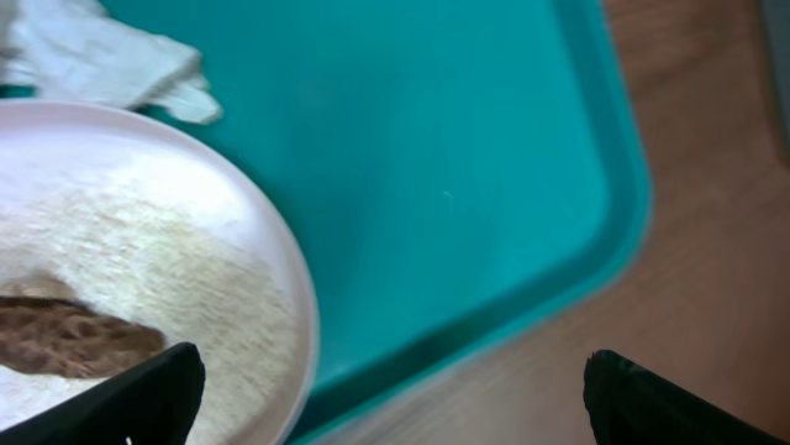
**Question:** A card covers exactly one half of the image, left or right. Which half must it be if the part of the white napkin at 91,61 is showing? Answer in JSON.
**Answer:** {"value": "right"}

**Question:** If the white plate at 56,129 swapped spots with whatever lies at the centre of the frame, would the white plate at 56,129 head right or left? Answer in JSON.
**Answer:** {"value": "right"}

